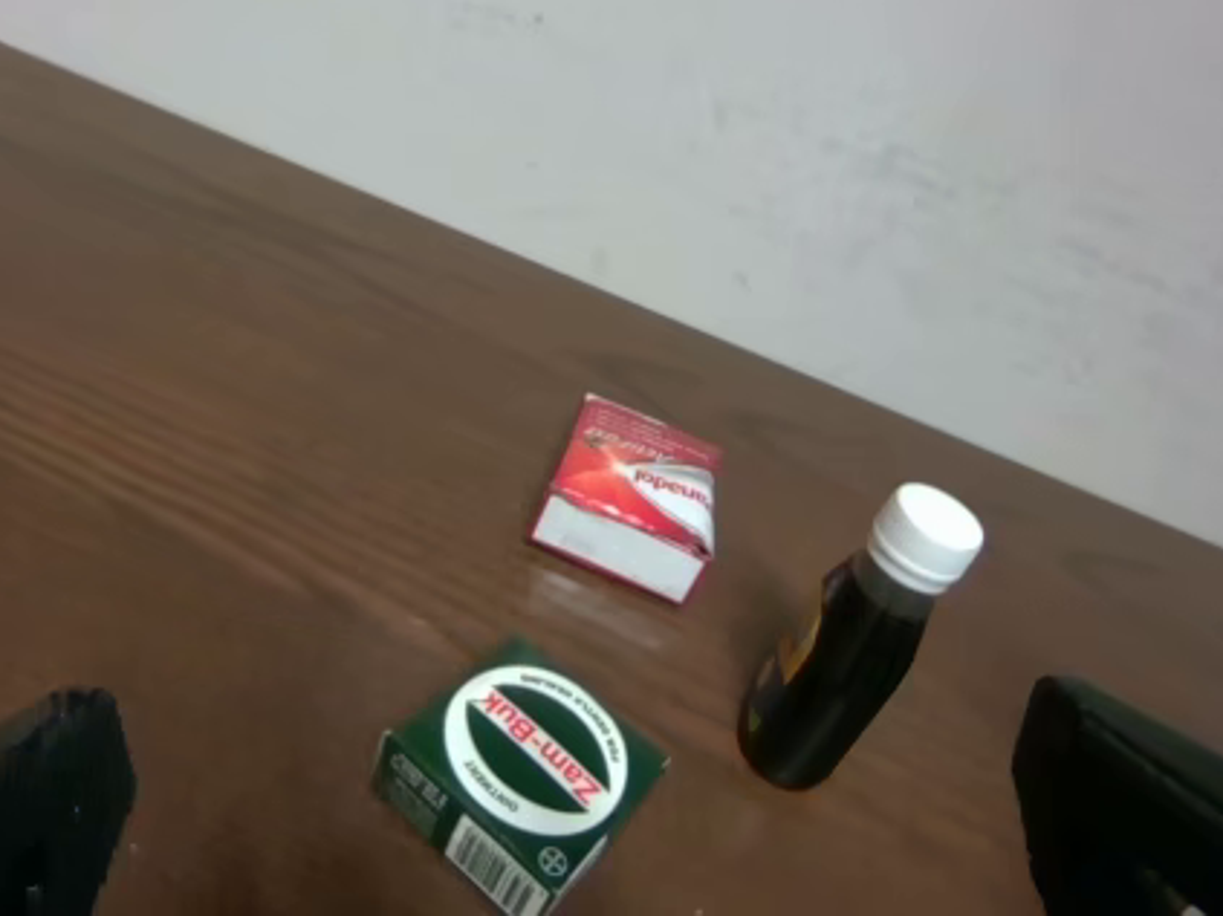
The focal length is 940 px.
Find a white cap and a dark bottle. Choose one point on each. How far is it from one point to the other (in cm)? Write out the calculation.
White cap: at (926, 530), depth ≈ 27.7 cm
Dark bottle: at (837, 668), depth ≈ 29.7 cm
Gap in the image plane ≈ 5.1 cm
Depth gap = 29.7 - 27.7 = 2.0 cm
Total distance = √(gap in the image plane² + depth gap²) = √(5.1² + 2.0²) = 5.5 cm
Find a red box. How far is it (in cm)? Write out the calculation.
Position in the image: (623, 521)
Opposite edges: (560, 468), (713, 529)
Size in pixels = √((713 - 560)² + (529 - 468)²) = 165 px
Actual size ≈ 6.5 cm
Distance from the camera = focal length × actual size / size in pixels = 940 × 6.5 / 165 = 37.0 cm
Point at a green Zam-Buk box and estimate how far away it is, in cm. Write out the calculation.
Position in the image: (521, 772)
Opposite edges: (439, 698), (600, 848)
Size in pixels = √((600 - 439)² + (848 - 698)²) = 220 px
Actual size ≈ 6.0 cm
Distance from the camera = focal length × actual size / size in pixels = 940 × 6.0 / 220 = 25.6 cm
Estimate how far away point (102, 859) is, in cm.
9.2
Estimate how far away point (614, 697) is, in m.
0.331
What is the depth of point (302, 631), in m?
0.310
